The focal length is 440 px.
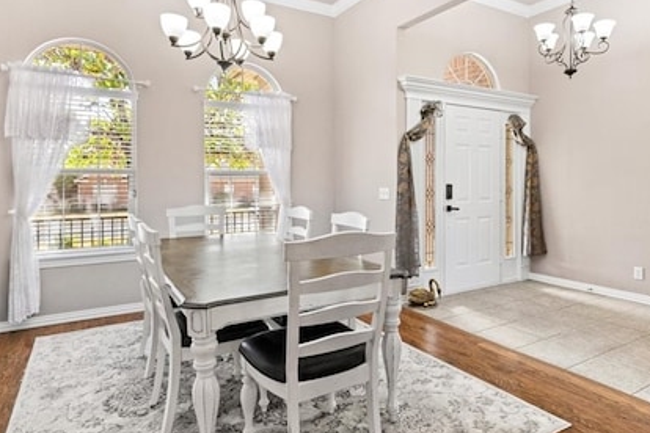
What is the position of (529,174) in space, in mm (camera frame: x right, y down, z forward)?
(2514, -508, 5222)

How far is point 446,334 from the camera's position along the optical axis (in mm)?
3535

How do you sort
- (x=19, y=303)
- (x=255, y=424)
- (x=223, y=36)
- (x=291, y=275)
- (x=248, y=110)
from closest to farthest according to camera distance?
(x=291, y=275)
(x=255, y=424)
(x=223, y=36)
(x=19, y=303)
(x=248, y=110)

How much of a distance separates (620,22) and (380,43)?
251 cm

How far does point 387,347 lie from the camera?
7.30 feet

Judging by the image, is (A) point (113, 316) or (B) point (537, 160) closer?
(A) point (113, 316)

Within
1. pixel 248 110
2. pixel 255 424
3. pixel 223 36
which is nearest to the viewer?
pixel 255 424

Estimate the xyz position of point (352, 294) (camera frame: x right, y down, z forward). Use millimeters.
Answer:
(137, 366, 2091)

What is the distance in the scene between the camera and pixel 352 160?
5008 mm

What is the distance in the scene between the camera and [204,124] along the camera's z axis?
15.0 feet

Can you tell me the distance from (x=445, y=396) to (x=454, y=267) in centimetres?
245

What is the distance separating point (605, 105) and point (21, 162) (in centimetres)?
560

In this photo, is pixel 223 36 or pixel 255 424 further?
pixel 223 36

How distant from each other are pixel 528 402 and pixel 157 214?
3.54 m

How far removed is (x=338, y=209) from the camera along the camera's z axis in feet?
17.4

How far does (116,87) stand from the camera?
4.22m

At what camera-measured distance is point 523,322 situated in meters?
3.78

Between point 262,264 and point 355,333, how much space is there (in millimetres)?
811

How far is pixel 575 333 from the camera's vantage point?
345 centimetres

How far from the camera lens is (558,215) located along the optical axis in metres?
5.11

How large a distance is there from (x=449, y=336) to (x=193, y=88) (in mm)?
3341

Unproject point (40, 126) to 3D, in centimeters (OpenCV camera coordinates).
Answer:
(-236, -76, 391)

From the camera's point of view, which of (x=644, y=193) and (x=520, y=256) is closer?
(x=644, y=193)
